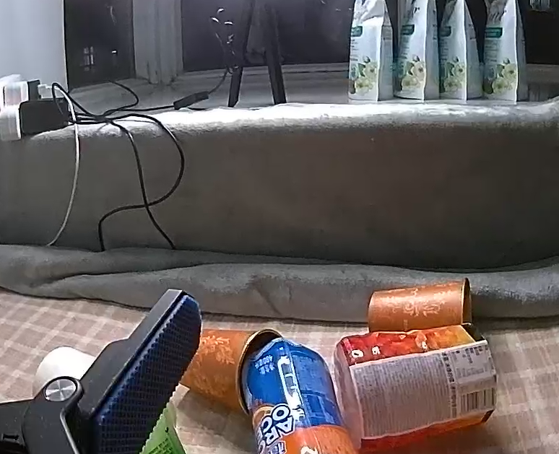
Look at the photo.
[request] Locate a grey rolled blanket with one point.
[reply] (x=299, y=274)
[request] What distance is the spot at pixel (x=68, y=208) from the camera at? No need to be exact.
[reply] 537 mm
